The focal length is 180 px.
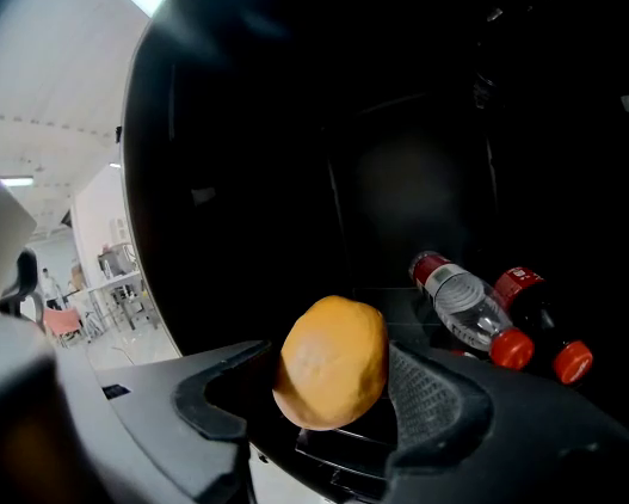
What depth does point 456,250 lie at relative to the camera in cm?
26.1

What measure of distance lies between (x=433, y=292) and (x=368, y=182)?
22.1cm

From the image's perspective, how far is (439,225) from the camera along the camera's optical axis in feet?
0.877

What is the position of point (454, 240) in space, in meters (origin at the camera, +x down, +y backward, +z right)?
(-0.020, -0.260, 0.240)

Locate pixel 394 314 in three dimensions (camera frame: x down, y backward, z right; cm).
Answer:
(13.2, -34.3, 16.6)

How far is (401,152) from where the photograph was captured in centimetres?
26.4

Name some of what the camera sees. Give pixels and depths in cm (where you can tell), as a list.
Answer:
- round orange fruit [327, 358]
- black fridge [420, 161]: 25.3 cm

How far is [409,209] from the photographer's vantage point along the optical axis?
287mm

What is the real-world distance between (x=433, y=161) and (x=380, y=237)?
0.165 m

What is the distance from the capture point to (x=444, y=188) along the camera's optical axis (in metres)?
0.246

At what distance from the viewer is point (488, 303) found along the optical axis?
0.135m

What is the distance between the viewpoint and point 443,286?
17.8cm

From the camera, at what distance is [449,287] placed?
0.564 feet
